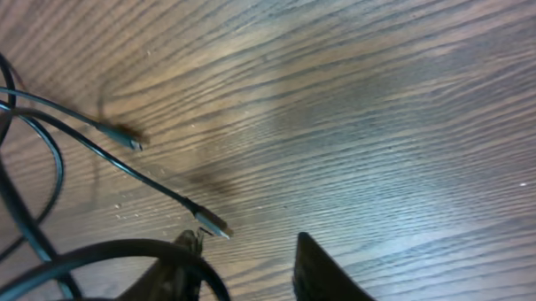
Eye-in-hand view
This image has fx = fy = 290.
**Are the gripper and the small plug at [206, 217] aligned to within 4 cm? Reply YES or NO.**
NO.

**Along the approach direction, how far must the gripper still advance to reach the small plug at [206, 217]? Roughly is fine.**
11 cm.

